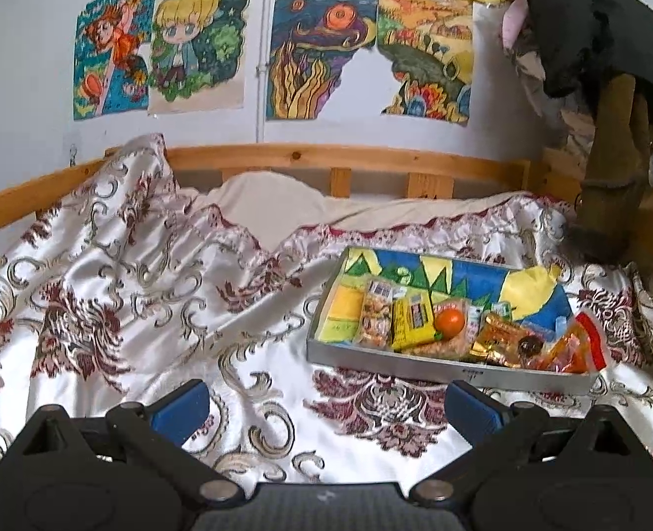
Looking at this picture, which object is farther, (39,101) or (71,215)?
(39,101)

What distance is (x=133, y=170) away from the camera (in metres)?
0.62

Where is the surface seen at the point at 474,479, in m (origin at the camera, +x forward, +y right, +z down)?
(0.059, 0.029, 0.041)

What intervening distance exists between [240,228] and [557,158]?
0.81m

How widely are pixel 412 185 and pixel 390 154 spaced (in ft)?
0.31

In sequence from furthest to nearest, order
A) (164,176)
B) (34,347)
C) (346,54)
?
(346,54) → (164,176) → (34,347)

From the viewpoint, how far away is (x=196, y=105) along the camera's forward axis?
839 mm

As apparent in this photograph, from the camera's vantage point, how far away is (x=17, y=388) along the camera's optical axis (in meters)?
0.21

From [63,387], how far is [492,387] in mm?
432

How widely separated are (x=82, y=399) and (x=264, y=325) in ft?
0.82

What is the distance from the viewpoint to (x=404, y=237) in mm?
746

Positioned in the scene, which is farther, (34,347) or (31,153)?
(31,153)

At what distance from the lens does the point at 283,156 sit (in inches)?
33.42

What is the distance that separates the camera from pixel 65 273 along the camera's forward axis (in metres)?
0.37

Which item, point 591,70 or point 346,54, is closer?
point 591,70

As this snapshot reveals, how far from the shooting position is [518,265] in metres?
0.62

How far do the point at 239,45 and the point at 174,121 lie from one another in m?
0.26

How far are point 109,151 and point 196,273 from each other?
0.53m

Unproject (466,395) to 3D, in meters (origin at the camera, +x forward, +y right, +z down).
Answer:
(0.115, 0.049, 0.044)

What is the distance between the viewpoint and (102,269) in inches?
17.04

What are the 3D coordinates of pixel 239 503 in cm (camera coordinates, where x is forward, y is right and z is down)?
(5.4, -1.6, 4.2)

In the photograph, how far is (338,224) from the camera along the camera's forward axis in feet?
2.55

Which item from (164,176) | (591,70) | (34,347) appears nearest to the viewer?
(34,347)
